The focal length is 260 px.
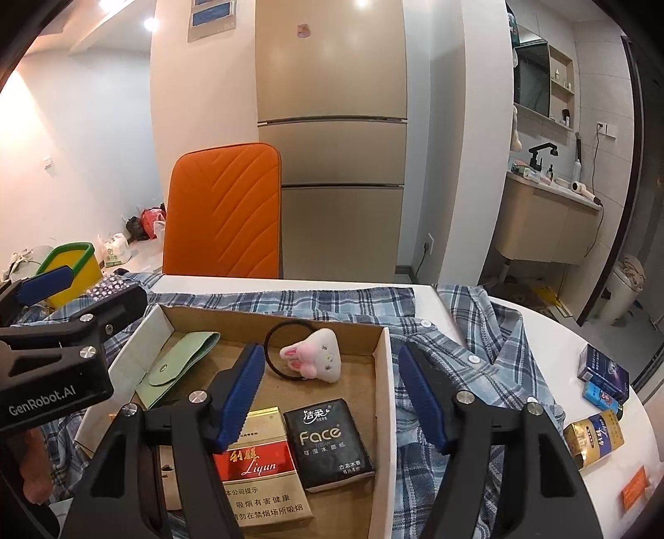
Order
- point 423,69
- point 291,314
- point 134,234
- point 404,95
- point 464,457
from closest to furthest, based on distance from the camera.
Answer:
point 464,457 < point 291,314 < point 404,95 < point 423,69 < point 134,234

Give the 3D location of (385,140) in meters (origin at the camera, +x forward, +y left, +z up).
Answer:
(0.761, -0.183, 0.472)

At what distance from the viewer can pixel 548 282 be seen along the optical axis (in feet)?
4.882

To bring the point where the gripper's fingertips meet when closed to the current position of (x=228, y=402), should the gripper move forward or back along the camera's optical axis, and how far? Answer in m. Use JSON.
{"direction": "back", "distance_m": 0.056}

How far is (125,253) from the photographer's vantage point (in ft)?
6.236

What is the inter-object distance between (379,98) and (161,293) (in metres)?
0.824

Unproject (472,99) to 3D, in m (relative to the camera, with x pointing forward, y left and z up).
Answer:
(0.682, -0.538, 0.690)

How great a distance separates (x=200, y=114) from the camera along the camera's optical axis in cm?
109.8

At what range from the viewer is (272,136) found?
2.510 ft

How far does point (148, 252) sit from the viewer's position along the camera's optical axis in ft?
6.667

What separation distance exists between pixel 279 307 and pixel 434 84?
52.82 inches

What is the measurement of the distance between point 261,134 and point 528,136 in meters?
1.519

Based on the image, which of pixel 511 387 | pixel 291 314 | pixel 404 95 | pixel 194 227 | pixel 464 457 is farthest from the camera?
pixel 404 95

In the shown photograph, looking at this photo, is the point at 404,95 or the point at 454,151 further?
the point at 454,151

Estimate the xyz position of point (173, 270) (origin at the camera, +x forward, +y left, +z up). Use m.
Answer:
(0.607, 0.438, 0.026)

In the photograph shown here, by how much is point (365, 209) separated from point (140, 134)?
3.013 metres

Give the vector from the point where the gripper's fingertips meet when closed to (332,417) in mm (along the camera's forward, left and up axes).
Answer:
(34, 1, -62)

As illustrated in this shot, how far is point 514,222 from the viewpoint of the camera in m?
0.952

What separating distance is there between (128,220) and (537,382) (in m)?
3.369

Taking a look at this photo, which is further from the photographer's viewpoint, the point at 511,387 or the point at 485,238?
the point at 485,238

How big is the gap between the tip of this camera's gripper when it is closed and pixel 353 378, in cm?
10.1

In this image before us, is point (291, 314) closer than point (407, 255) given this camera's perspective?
Yes

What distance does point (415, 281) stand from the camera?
151.1 cm

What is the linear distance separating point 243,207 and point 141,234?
8.683 feet

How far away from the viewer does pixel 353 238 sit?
0.976 meters

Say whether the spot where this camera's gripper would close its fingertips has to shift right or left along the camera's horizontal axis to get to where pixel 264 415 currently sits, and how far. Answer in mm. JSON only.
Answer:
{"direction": "left", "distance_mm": 50}

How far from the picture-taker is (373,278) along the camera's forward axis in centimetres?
108.2
